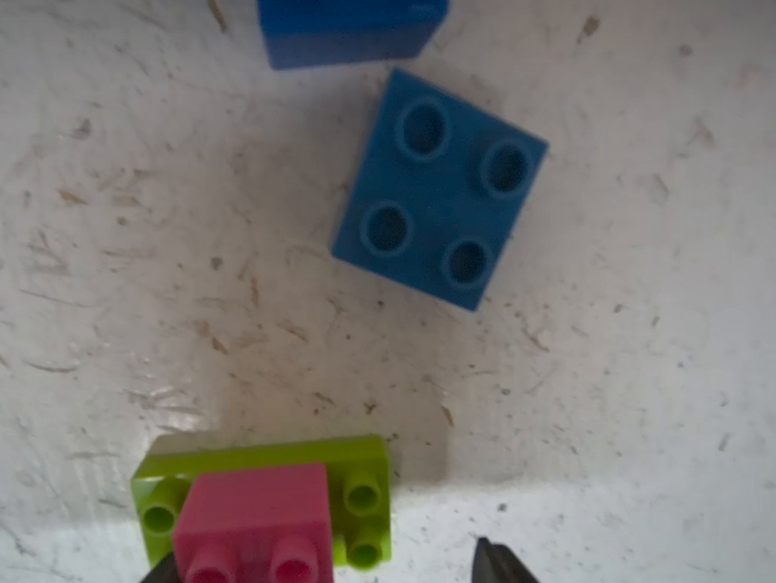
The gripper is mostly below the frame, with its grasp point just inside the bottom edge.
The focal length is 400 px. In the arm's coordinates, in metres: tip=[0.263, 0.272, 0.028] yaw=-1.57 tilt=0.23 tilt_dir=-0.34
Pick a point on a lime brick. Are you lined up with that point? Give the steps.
Lime brick: at (363, 461)
Going straight down, the gripper lands at: (333, 575)
Offset right in the image: about 0.008 m
Offset up in the image: about 0.023 m
Image right, in the arm's axes = (cos(yaw), sin(yaw)) = (cos(-1.57), sin(-1.57)) = (0.001, -1.000)
Image up, in the arm's axes = (-sin(yaw), cos(yaw)) = (1.000, 0.001)
Move = offset right * image right + offset up * image up = 0.008 * (0.001, -1.000) + 0.023 * (1.000, 0.001) = (0.023, -0.008) m
Goal = tip + move = (0.263, 0.272) + (0.023, -0.008) = (0.286, 0.264) m
Length of the move = sqrt(0.023^2 + (-0.008)^2) = 0.024 m
Lined up (within 0.02 m)? 0.024 >= 0.02, so no
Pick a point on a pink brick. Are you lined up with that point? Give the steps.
Pink brick: at (256, 529)
Going straight down, the gripper lands at: (333, 575)
Offset right in the image: about -0.016 m
Offset up in the image: about 0.020 m
Image right, in the arm's axes = (cos(yaw), sin(yaw)) = (cos(-1.57), sin(-1.57)) = (0.001, -1.000)
Image up, in the arm's axes = (-sin(yaw), cos(yaw)) = (1.000, 0.001)
Move = offset right * image right + offset up * image up = -0.016 * (0.001, -1.000) + 0.020 * (1.000, 0.001) = (0.020, 0.016) m
Goal = tip + move = (0.263, 0.272) + (0.020, 0.016) = (0.283, 0.288) m
Length of the move = sqrt(0.020^2 + 0.016^2) = 0.026 m
Lined up (within 0.02 m)? 0.026 >= 0.02, so no
